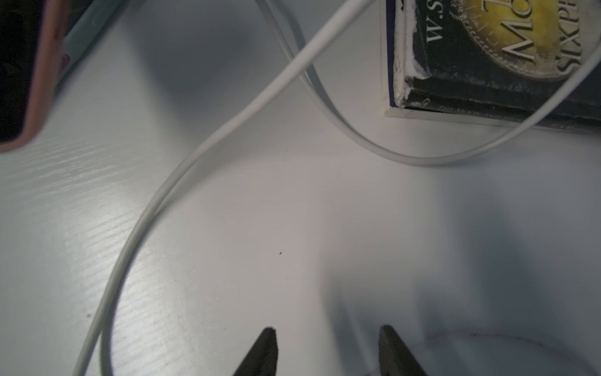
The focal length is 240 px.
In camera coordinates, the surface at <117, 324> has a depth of 5 inches.
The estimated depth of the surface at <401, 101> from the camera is 6 inches.
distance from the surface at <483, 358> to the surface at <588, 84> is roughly 7 inches
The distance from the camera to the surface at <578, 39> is 6 inches.
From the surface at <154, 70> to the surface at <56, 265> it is 5 inches.
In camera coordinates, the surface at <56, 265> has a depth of 6 inches.
